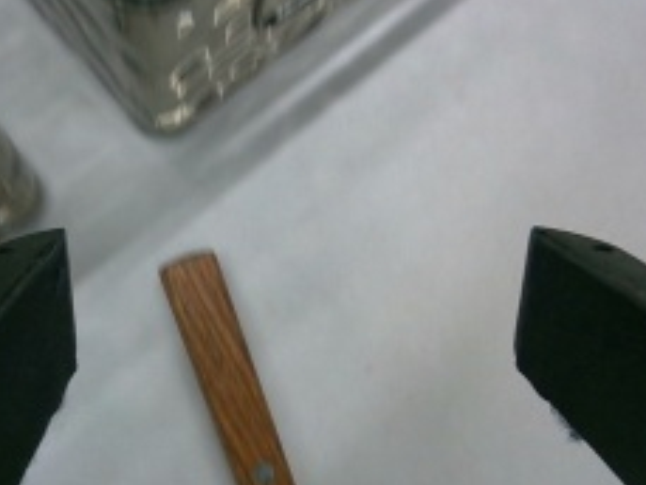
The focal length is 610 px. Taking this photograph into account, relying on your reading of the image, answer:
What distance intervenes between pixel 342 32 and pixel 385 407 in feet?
0.392

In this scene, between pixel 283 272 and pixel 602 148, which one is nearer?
pixel 283 272

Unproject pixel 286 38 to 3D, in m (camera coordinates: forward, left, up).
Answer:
(0.183, 0.011, 0.062)

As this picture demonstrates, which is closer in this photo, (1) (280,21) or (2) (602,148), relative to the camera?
(1) (280,21)

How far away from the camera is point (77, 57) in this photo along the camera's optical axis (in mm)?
183

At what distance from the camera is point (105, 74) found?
168 mm

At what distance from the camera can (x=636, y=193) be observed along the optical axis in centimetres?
21.2

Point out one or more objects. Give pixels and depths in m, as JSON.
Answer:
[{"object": "wooden handle", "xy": [235, 401], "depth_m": 0.163}]

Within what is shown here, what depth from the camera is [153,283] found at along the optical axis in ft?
0.574

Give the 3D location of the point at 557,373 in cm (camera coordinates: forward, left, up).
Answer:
(9.4, -3.4, -1.9)

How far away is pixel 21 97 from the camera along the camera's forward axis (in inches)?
6.97

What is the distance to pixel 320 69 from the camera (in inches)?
7.82

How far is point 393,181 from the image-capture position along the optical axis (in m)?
0.196

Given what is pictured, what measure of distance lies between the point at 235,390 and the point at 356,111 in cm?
9.5

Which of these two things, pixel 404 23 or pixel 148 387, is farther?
pixel 404 23

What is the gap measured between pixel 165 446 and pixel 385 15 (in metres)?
0.153

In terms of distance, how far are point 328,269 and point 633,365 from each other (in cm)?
11.2

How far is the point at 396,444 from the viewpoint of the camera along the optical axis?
0.592 feet
